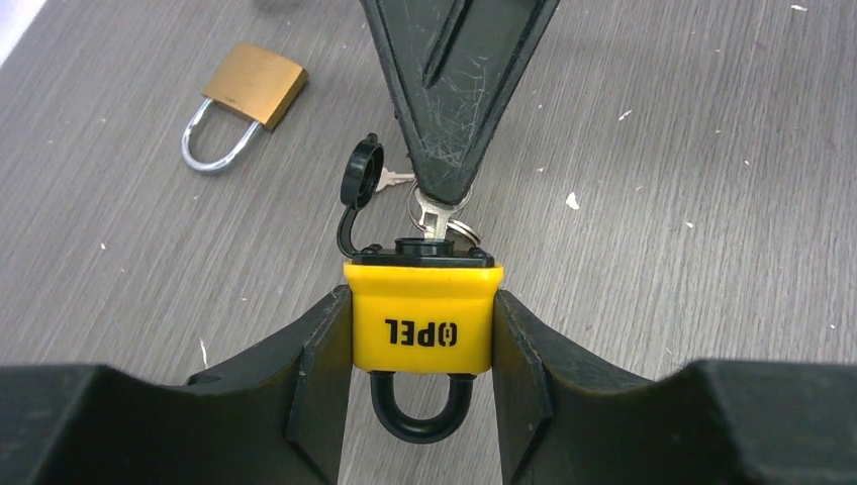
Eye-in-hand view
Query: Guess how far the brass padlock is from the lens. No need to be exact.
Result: 31 centimetres
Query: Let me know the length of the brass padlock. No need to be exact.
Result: 10 centimetres
